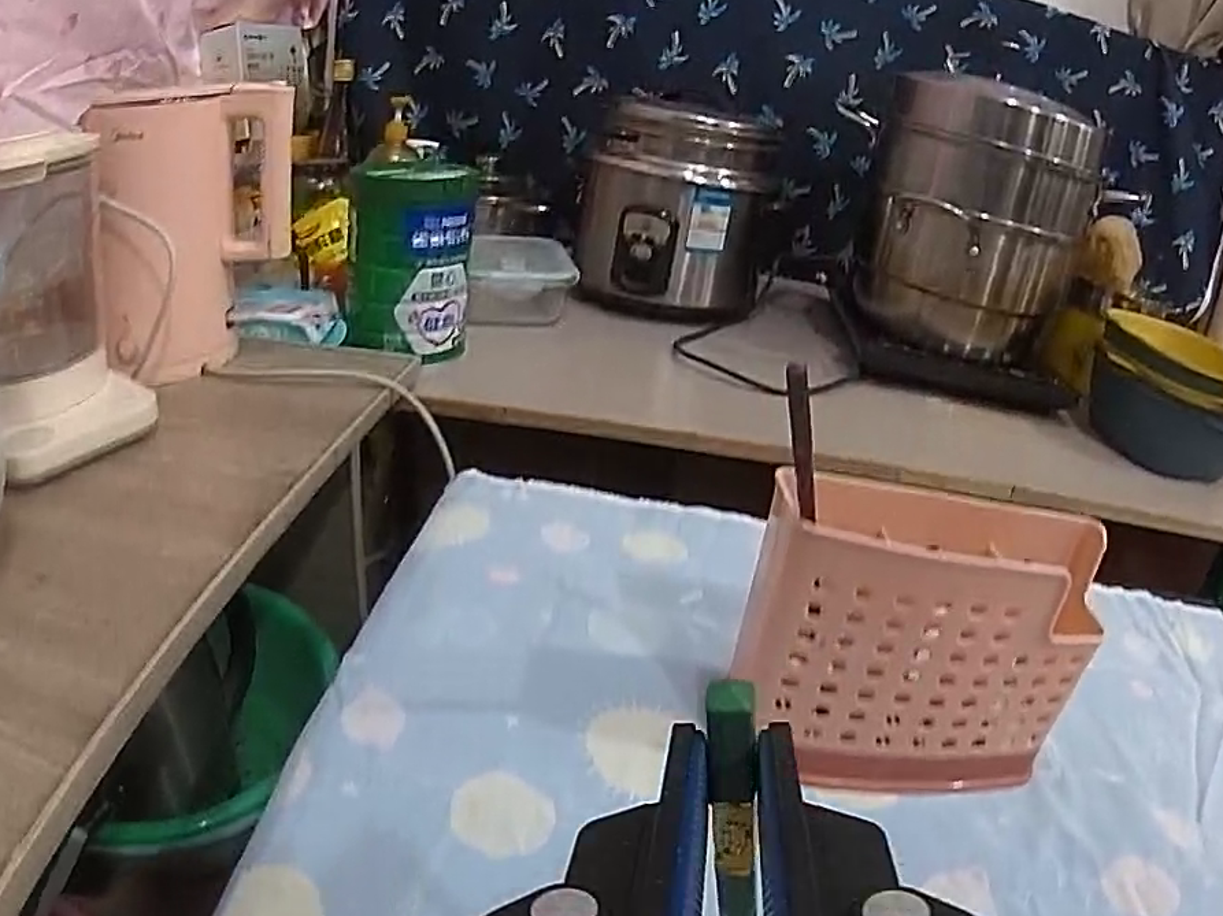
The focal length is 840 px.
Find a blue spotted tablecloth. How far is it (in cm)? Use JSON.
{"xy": [511, 735], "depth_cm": 40.2}
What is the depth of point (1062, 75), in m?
1.087
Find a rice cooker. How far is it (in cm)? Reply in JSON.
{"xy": [675, 207], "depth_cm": 92.3}
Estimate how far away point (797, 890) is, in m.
0.079
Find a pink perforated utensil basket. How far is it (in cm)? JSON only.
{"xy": [921, 645], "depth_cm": 38.4}
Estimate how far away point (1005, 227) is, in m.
0.840
